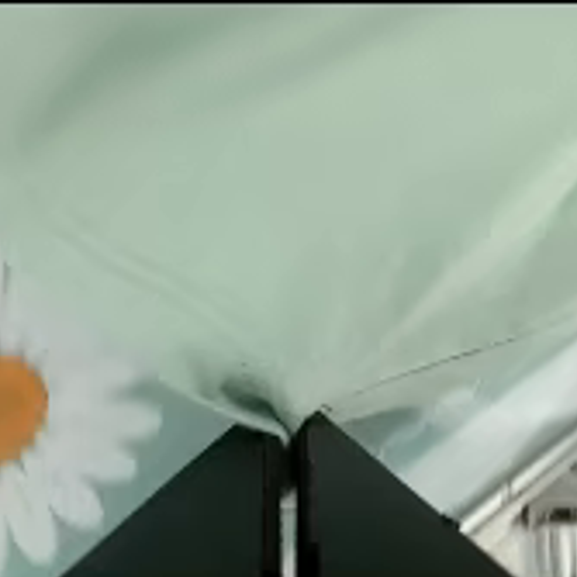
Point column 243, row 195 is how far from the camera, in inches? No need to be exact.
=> 11 inches, roughly.
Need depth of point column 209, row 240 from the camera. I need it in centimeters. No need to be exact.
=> That's 28 centimeters.
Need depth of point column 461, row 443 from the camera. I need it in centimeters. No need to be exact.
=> Roughly 42 centimeters.
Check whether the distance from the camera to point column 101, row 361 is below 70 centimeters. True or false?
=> true
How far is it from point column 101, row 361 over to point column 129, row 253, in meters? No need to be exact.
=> I get 0.04 meters.
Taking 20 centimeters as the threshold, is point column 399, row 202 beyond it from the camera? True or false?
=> true
